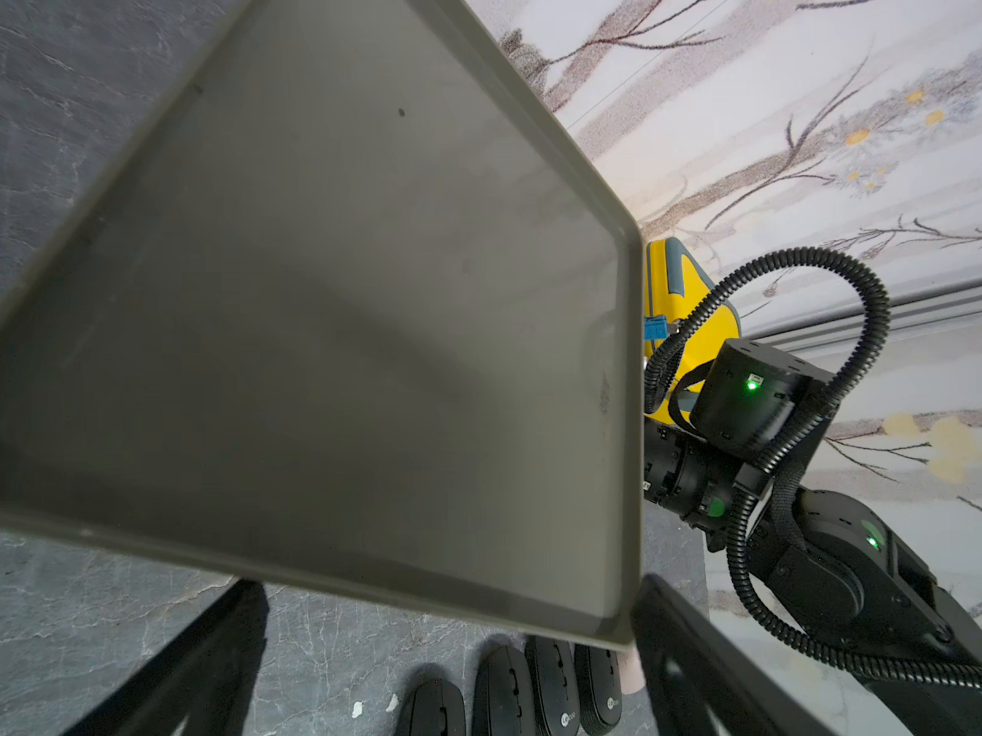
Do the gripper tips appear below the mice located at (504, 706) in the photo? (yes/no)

No.

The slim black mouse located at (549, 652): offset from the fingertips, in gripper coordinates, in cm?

Go 10.1 cm right, 32.8 cm down and 17.6 cm forward.

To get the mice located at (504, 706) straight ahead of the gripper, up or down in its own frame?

To aim directly at the mice located at (504, 706), the end effector must shift, in its own frame, down.

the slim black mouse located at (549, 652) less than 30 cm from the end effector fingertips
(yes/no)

No

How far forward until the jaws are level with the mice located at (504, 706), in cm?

12.4 cm or so.

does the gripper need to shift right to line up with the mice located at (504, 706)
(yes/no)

Yes

